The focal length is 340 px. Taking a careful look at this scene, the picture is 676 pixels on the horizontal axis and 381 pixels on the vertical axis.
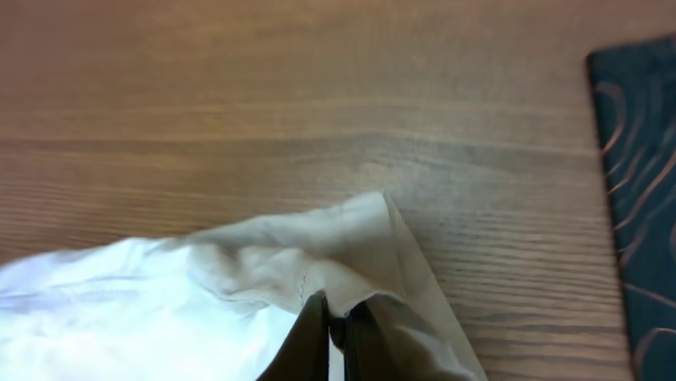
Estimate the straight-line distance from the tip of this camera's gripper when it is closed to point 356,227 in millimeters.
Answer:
121

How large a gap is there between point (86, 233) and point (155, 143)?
8.8cm

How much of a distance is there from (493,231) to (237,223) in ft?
0.53

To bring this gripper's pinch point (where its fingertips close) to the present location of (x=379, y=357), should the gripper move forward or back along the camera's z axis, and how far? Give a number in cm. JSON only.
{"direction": "back", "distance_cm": 3.4}

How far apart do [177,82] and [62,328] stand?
19.7 centimetres

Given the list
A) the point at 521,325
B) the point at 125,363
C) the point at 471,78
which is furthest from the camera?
the point at 125,363

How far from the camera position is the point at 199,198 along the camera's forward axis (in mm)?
242

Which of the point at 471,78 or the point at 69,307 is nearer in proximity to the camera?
the point at 471,78

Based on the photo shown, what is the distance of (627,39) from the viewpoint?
196 millimetres

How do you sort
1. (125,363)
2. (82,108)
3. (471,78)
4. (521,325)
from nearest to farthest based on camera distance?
1. (521,325)
2. (471,78)
3. (125,363)
4. (82,108)

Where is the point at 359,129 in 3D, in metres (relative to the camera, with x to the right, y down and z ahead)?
(0.016, -0.039, 0.224)

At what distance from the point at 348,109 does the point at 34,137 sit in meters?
0.26

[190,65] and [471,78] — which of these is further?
[190,65]

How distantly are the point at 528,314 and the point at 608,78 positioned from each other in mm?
141

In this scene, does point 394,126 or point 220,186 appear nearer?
point 394,126

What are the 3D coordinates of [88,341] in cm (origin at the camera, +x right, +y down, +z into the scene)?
(-17.4, 10.7, 23.9)

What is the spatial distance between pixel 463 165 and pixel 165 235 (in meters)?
0.21

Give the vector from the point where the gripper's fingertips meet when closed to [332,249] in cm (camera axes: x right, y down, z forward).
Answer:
(-0.1, 0.3, 12.2)

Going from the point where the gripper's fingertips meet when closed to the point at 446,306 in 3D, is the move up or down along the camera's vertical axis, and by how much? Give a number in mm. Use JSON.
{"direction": "down", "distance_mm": 33}

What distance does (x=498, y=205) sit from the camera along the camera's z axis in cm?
20.0

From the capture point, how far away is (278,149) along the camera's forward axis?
23.4 centimetres

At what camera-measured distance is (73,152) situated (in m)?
0.27

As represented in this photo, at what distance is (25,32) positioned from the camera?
0.980 feet

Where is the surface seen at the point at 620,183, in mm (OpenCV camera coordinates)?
(156, -3, 186)

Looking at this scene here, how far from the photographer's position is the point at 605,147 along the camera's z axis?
18.9 centimetres

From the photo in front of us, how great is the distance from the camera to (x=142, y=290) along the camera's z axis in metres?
0.23

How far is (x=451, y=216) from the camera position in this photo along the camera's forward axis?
0.20 m
